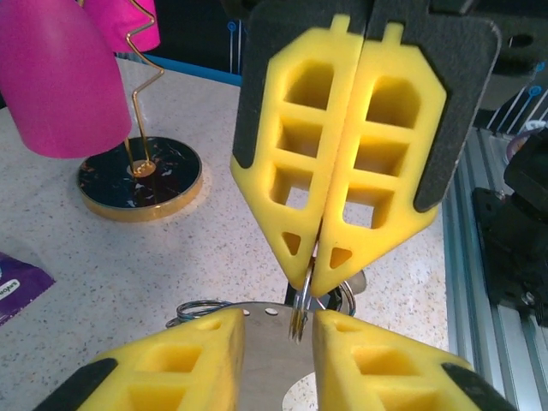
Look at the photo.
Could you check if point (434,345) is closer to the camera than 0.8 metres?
yes

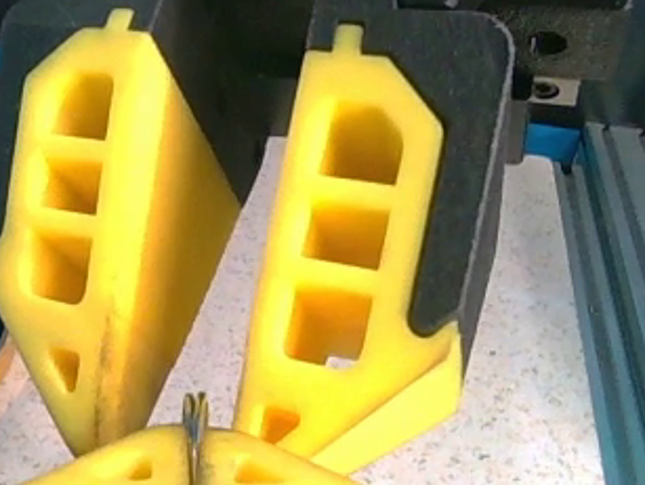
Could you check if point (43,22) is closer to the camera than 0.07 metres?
no

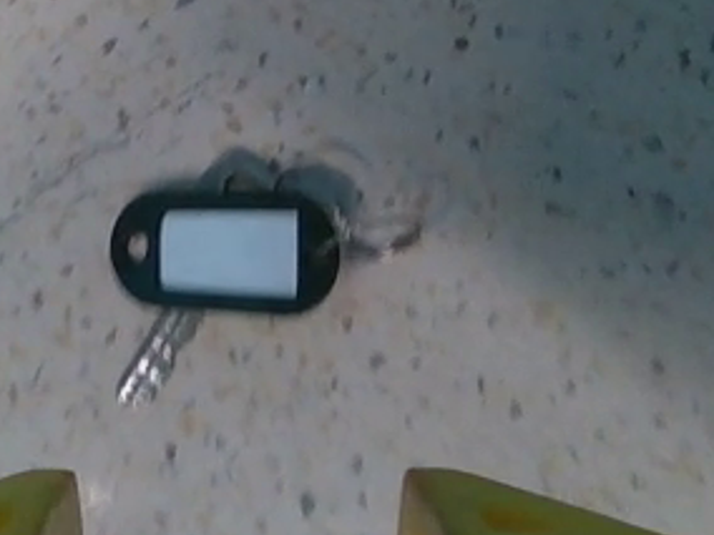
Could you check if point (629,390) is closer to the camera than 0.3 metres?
yes

